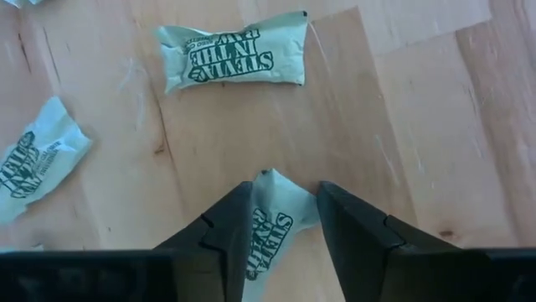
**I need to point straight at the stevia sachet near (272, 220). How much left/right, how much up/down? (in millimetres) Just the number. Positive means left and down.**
8, 8

